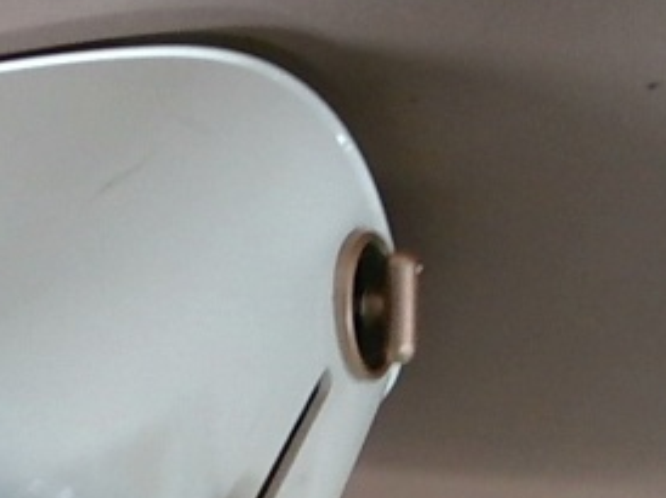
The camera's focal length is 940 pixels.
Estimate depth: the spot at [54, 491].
About 5.9 in.
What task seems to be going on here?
No task can be made out, as the photo just shows a close view of a pale object with nothing clearly being done to it.
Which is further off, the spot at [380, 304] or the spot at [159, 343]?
Looks like the spot at [380, 304].
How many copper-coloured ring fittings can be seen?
There is one.
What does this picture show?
It shows a close-up of a smooth, pale object with a rounded corner, a copper-coloured ring fitting at its edge and a dark slot below, against a brownish-grey background.
